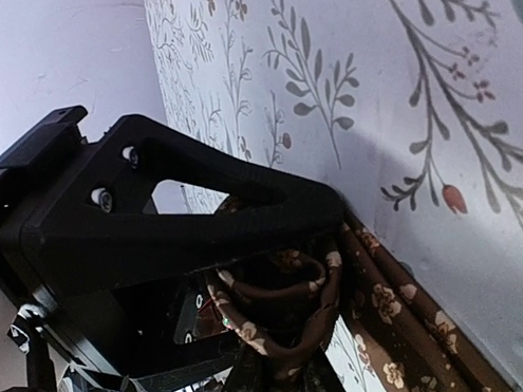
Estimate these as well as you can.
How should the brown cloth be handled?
Grip it firmly but gently, and lift slowly so it doesn't snag or slip.
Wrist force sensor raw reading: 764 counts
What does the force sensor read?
764 counts
Does the direction the gripper faces take it within 2.1 cm of the point seen at x=275, y=310?
Yes.
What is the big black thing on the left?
It is part of the gripper, with a black finger reaching toward the middle.
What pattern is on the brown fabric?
Floral
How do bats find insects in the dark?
Many bats use echolocation, making high-pitched calls and listening for the echoes.
